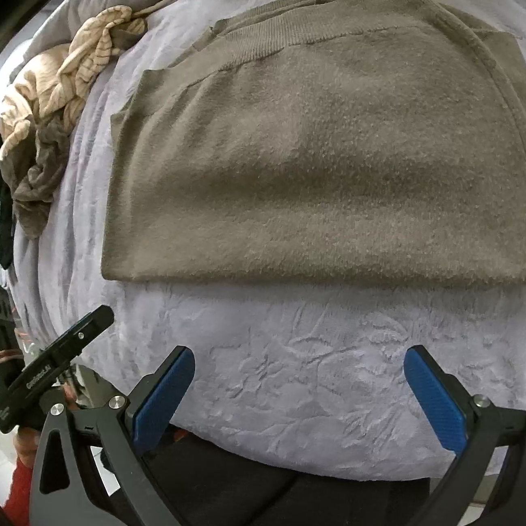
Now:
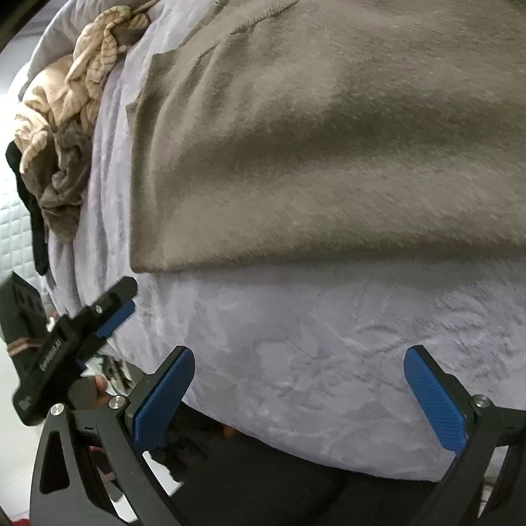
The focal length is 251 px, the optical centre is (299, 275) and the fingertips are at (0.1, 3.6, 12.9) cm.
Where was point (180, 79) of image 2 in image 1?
[166, 104]
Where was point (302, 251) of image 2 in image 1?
[255, 275]
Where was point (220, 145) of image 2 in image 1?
[196, 177]
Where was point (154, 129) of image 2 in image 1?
[136, 145]
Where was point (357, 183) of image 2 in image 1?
[303, 224]
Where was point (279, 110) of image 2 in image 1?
[248, 155]
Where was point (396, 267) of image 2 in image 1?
[329, 291]
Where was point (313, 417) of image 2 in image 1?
[260, 416]
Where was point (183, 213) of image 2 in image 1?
[156, 230]
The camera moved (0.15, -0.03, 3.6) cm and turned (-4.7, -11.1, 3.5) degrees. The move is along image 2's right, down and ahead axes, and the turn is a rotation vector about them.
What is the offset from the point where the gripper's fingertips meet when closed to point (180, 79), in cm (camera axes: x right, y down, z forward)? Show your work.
Match in image 1: (166, 104)
Lens distortion: too large to triangulate
Estimated depth ≈ 16.4 cm
Right of the camera ≈ -11.5 cm
Down from the camera ≈ -18.9 cm
From the fingertips = (right, down, depth) - fingertips = (-11.5, -18.9, 16.4) - (0.1, 3.6, 12.9) = (-11.6, -22.5, 3.5) cm
Is that point where the fingertips would close? no
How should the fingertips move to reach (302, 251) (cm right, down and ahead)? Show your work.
Match in image 1: (255, 275)
Lens distortion: small
Without the rotation = (255, 275) rotated by (4.7, 11.1, -3.5) degrees = (303, 256)
Disparity in y = 256 - 251 = 5 px, too small to triangulate
Estimated depth ≈ 14.3 cm
Right of the camera = (x - centre x) × depth / focal length = (302 - 299) × 14.3 / 251 = 0.2 cm
Down from the camera = (y - centre y) × depth / focal length = (251 - 275) × 14.3 / 251 = -1.4 cm
From the fingertips = (right, down, depth) - fingertips = (0.2, -1.4, 14.3) - (0.1, 3.6, 12.9) = (0.1, -5.0, 1.4) cm
Is that point where the fingertips would close? no
